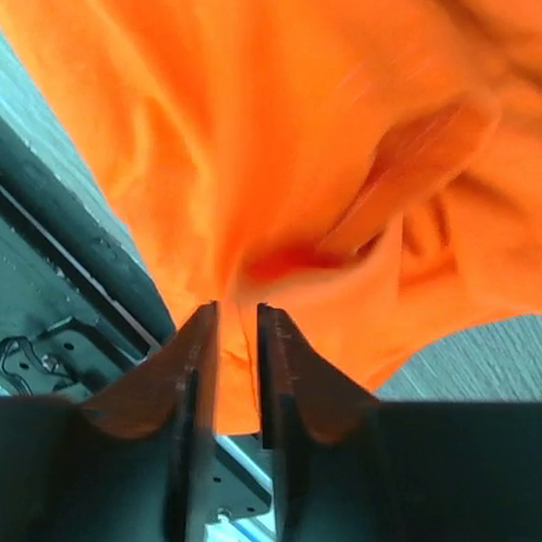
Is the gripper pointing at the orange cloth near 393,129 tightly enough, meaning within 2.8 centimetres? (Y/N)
N
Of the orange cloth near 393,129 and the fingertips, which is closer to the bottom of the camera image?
The fingertips are closer to the bottom edge than the orange cloth near 393,129.
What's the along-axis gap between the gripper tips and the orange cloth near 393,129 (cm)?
Estimated 6.7 centimetres.
